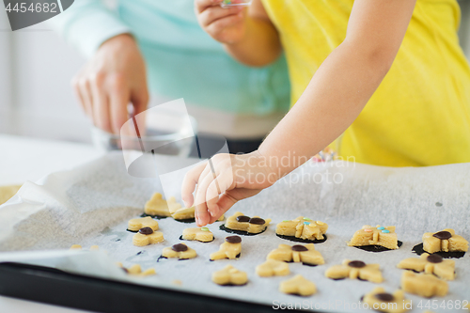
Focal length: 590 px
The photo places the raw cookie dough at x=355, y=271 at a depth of 61 cm.
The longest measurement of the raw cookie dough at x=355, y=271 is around 6 cm.
